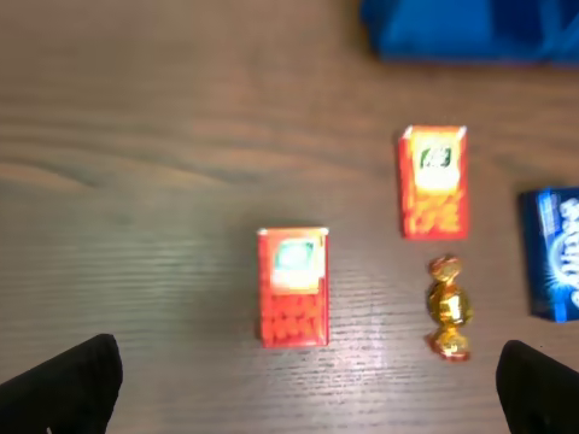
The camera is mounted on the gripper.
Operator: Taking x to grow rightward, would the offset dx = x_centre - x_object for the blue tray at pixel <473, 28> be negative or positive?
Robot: negative
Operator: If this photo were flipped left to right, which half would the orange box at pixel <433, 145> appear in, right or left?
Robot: left
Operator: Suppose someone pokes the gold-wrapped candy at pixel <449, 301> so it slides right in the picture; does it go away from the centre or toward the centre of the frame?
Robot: away from the centre
